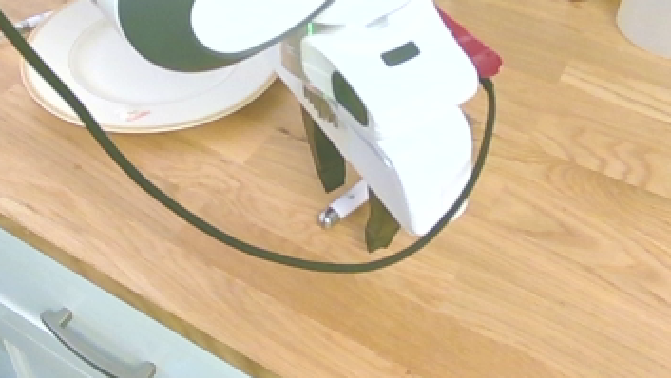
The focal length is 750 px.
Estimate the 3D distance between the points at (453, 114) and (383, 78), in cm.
4.6
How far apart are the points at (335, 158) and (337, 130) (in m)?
0.094
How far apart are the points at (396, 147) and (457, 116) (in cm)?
3.8
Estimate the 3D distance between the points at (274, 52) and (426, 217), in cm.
18.0
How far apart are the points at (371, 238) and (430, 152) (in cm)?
14.1
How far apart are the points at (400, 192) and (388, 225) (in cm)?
9.3
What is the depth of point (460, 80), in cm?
38.3
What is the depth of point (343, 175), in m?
0.578
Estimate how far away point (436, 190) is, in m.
0.402
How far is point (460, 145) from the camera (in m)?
0.397
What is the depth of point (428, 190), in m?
0.400
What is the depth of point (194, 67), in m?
0.336
